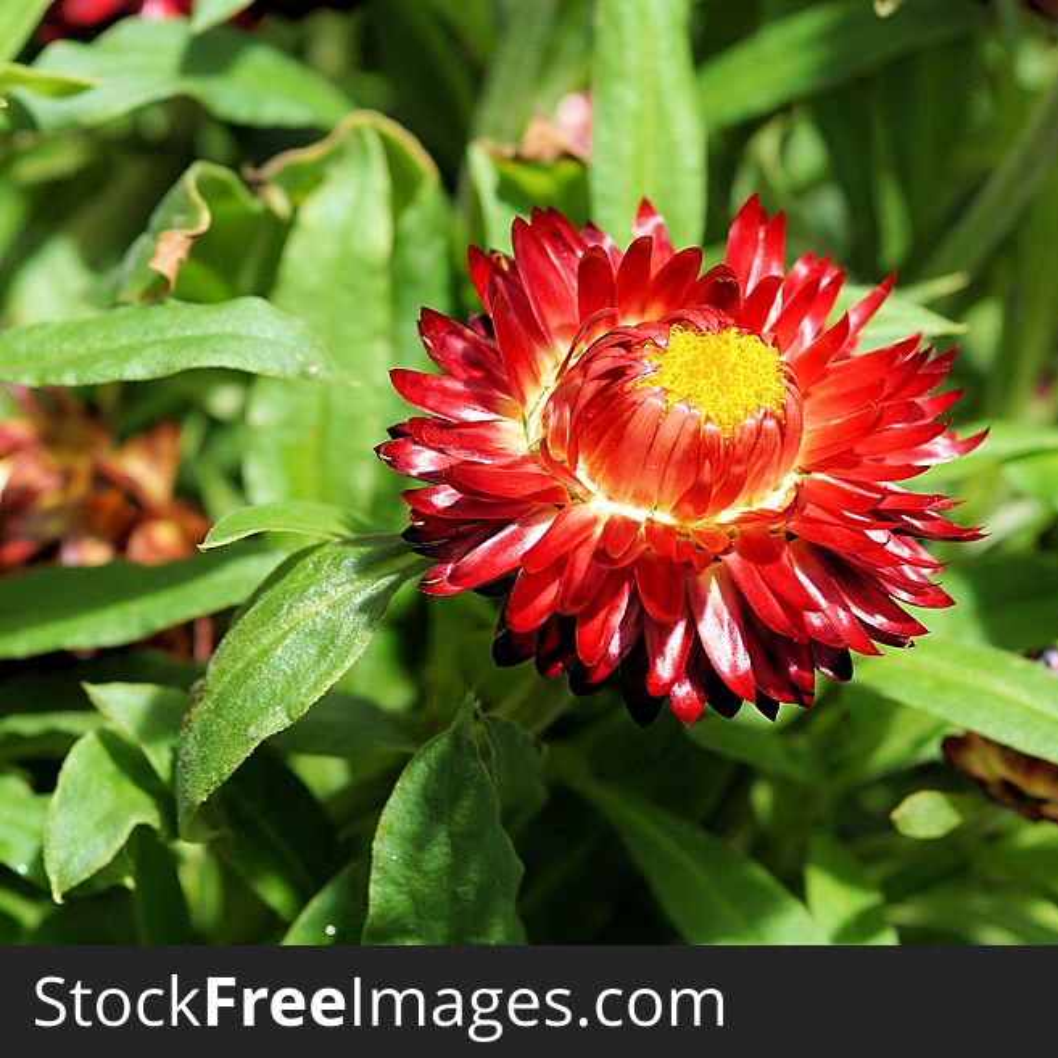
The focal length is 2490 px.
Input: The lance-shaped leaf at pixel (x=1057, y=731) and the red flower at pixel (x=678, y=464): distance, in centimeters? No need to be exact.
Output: About 5 cm apart.
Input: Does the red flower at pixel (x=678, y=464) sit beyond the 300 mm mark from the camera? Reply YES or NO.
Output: NO
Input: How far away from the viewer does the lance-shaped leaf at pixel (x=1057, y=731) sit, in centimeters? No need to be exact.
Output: The lance-shaped leaf at pixel (x=1057, y=731) sits about 24 cm away.
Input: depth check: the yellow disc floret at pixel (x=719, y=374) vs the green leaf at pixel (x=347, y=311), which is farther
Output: Farther: the green leaf
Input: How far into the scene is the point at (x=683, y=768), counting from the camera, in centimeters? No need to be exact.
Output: The depth is 27 cm.
